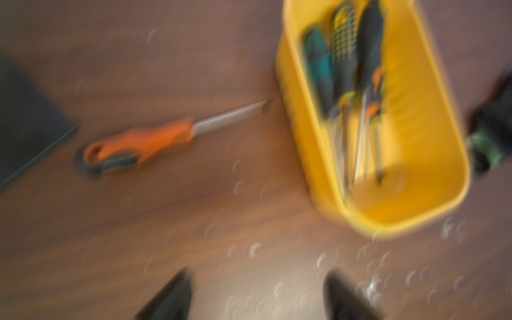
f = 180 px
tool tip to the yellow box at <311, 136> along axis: 10.7 cm
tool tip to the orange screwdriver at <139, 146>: 14.7 cm
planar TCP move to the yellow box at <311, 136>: right 5.4 cm, up 3.9 cm
